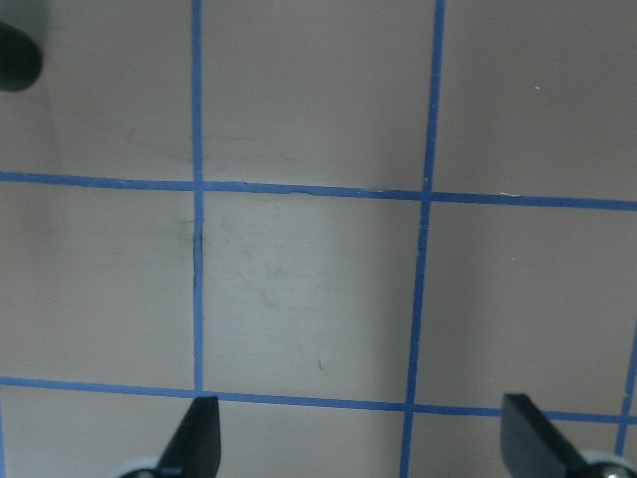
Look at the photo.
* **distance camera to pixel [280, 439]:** 0.532 m
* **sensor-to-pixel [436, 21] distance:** 0.454 m
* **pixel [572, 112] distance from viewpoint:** 0.462 m
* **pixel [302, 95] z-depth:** 0.470 m
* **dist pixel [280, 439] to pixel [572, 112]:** 0.475 m
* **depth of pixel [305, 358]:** 0.515 m
